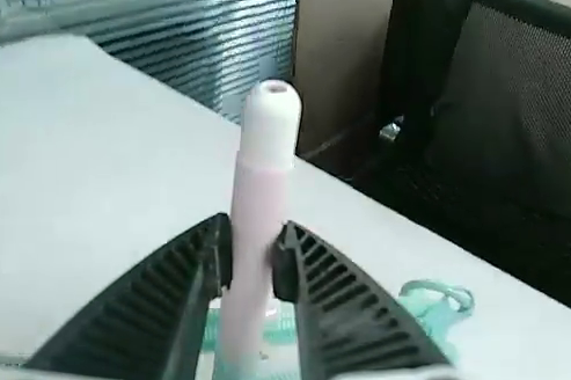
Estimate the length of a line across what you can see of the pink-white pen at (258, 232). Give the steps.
Actual size ~ 1.2 cm
Endpoints: (232, 229), (277, 235)
Apparent size = sqrt((277 - 232)**2 + (235 - 229)**2) = 45 px
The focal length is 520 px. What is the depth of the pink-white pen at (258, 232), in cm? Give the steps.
Distance from the camera = focal length * actual size / apparent size = 520 * 1.2 / 45 = 13.9 cm
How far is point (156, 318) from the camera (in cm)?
9.7
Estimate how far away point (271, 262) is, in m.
0.137
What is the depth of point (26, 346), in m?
0.351
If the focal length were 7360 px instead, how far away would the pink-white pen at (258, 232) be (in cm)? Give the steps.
Distance from the camera = focal length * actual size / apparent size = 7360 * 1.2 / 45 = 196.3 cm
